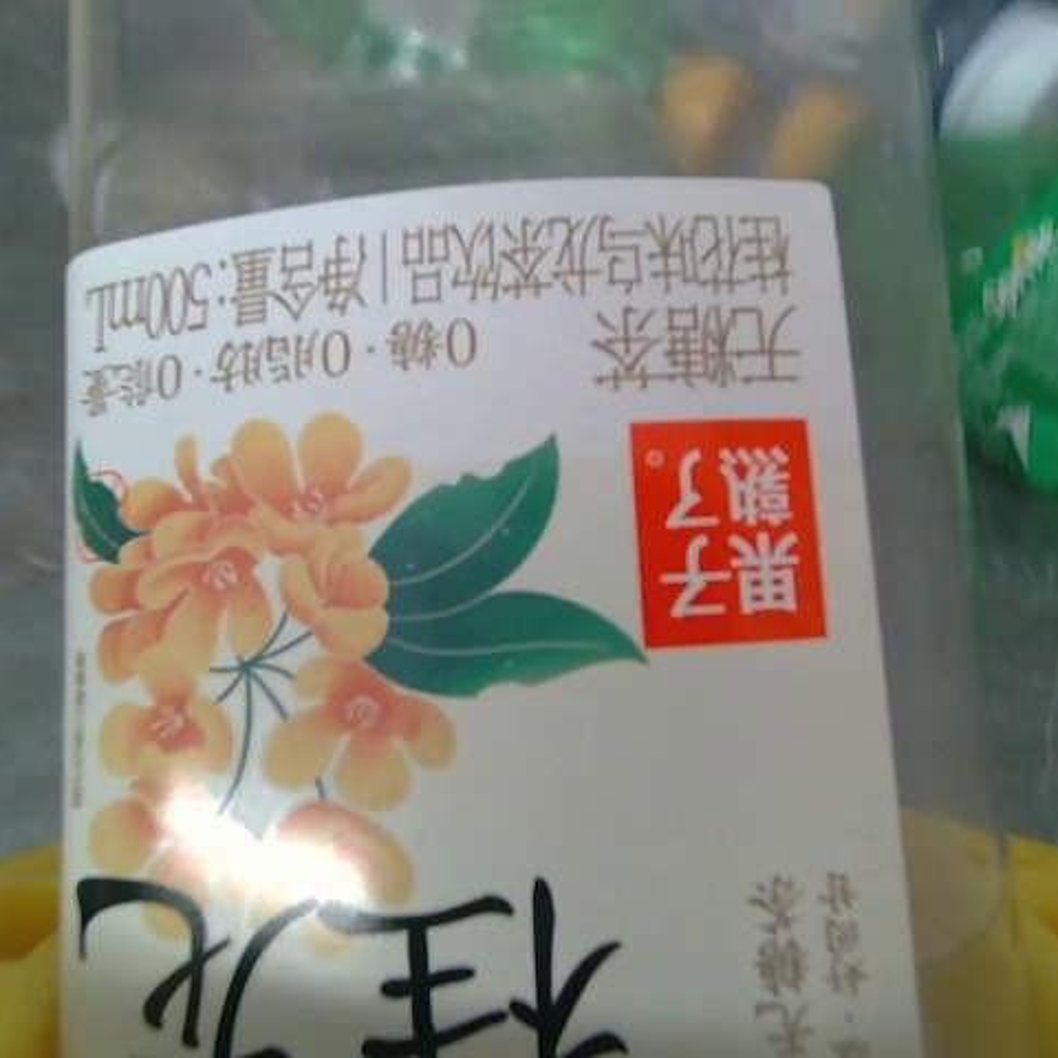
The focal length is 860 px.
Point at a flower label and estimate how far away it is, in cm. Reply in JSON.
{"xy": [481, 728], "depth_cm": 5.1}
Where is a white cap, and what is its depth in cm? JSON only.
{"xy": [1026, 78], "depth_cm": 18.1}
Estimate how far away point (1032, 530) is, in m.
0.19
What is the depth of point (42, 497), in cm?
25.4
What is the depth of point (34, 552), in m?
0.25
